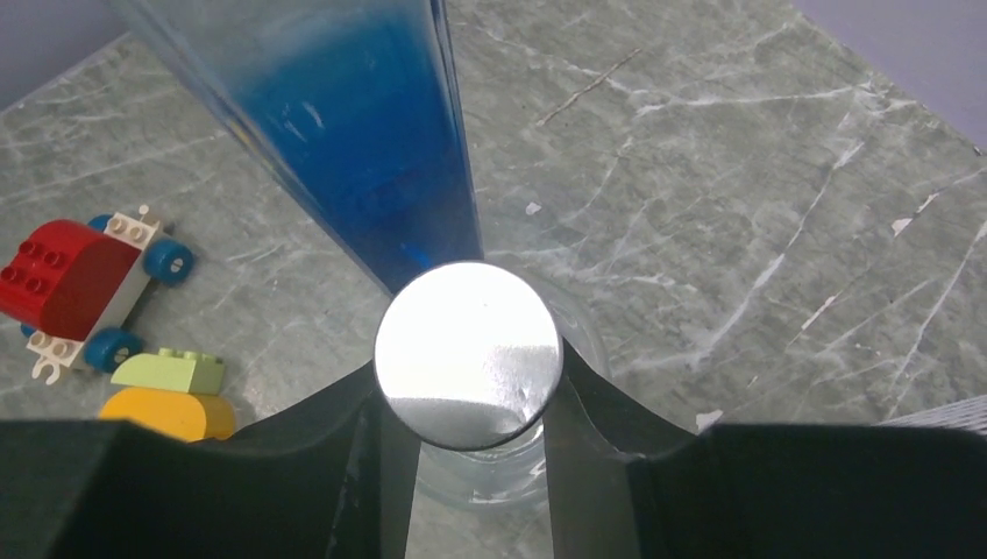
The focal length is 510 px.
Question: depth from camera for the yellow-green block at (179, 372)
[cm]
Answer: 29 cm

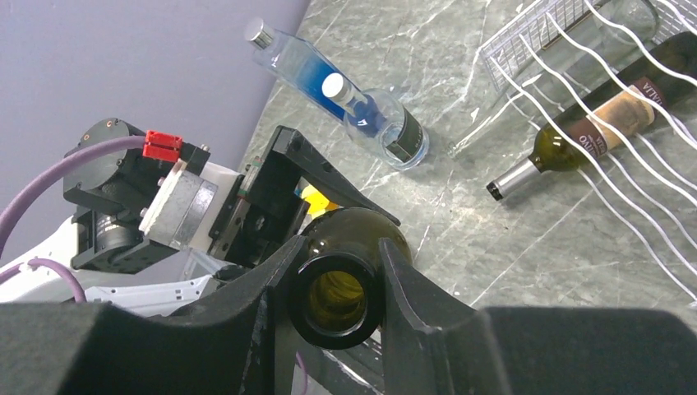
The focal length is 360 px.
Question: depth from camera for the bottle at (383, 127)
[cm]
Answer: 52 cm

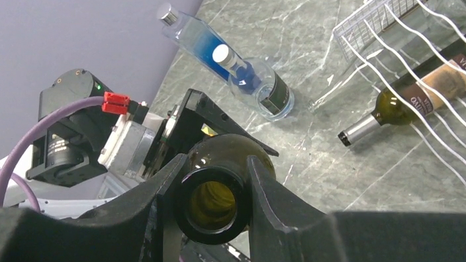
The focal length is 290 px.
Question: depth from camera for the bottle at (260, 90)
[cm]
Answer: 55 cm

